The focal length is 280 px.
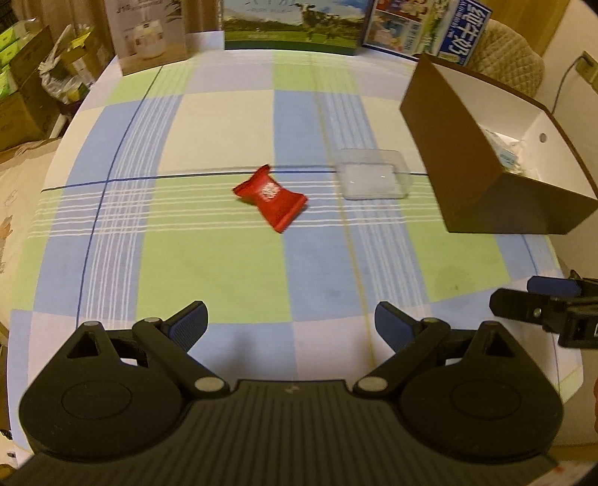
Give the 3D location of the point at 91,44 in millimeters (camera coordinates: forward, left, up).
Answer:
(600, 705, 678)

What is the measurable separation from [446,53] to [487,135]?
0.31 m

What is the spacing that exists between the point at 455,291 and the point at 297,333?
0.18 metres

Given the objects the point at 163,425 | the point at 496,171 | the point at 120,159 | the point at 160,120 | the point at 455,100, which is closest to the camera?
the point at 163,425

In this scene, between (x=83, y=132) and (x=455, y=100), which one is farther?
(x=83, y=132)

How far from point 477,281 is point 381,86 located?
0.37m

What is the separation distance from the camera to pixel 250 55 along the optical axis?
449 millimetres

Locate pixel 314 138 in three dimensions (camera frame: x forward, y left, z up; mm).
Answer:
(355, -29, 132)

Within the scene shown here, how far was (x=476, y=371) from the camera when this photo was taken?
0.06 metres

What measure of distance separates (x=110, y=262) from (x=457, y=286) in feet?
1.24

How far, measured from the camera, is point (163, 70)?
409mm

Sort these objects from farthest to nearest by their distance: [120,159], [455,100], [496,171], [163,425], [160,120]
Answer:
[160,120], [120,159], [455,100], [496,171], [163,425]

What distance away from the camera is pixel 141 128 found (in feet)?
1.11

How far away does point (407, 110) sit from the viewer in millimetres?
388

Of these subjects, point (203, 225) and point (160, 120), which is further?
point (160, 120)

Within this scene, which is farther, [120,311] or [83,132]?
[83,132]

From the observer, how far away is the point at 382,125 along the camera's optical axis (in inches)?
15.26

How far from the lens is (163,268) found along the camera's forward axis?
25.3 cm

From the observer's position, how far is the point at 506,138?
436 mm

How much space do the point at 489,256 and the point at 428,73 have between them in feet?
0.86

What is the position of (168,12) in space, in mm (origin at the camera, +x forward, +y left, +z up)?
(325, 213, 385)

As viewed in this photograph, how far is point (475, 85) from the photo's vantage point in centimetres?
34.7

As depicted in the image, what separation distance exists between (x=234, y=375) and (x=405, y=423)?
0.653ft
